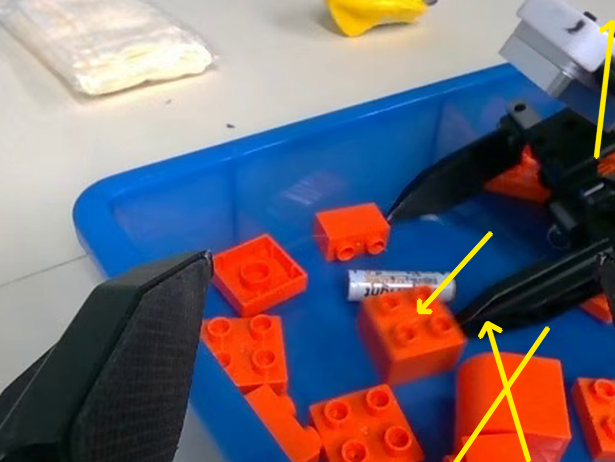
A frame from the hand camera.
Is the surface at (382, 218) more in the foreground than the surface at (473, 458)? No
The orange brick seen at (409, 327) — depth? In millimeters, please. 204
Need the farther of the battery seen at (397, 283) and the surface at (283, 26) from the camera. surface at (283, 26)
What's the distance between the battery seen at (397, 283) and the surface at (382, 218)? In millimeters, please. 38
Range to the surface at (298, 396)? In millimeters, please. 202
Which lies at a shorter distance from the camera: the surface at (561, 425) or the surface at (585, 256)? surface at (561, 425)
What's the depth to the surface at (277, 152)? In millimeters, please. 227
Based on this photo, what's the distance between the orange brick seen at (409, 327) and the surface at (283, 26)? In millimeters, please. 334
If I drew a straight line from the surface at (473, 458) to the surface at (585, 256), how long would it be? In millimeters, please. 97
